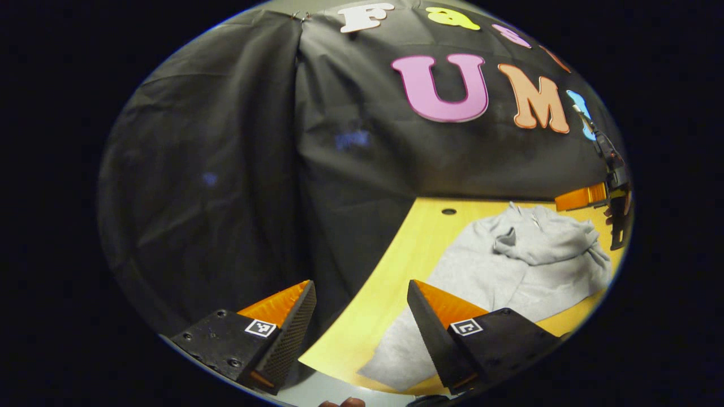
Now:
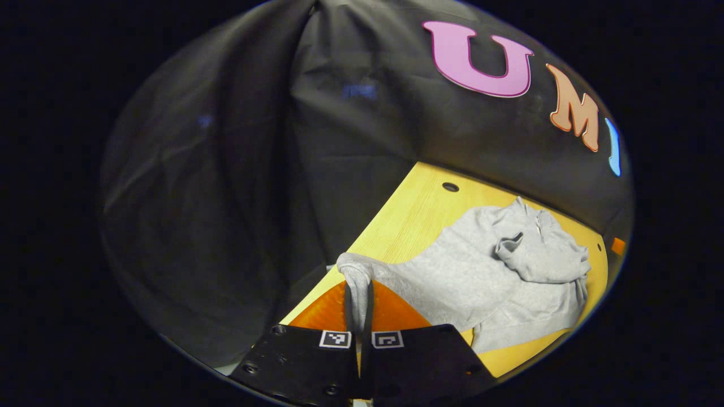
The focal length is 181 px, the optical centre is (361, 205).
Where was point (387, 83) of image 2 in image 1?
[376, 134]
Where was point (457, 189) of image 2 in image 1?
[454, 211]
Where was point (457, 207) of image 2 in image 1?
[457, 226]
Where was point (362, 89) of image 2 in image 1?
[356, 139]
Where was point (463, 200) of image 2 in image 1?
[461, 219]
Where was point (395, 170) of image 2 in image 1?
[399, 209]
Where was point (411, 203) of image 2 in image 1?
[418, 231]
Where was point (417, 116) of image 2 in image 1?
[406, 158]
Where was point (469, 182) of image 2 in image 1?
[464, 203]
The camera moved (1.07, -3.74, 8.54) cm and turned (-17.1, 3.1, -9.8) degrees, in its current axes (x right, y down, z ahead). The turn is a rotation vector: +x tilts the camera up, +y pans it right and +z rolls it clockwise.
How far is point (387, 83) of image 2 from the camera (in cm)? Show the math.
Same point in image 1: (376, 134)
Lens distortion: too large to triangulate
Depth ≈ 42.1 cm
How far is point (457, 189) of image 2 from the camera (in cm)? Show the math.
Same point in image 1: (454, 211)
Lens distortion: too large to triangulate
Depth ≈ 49.7 cm
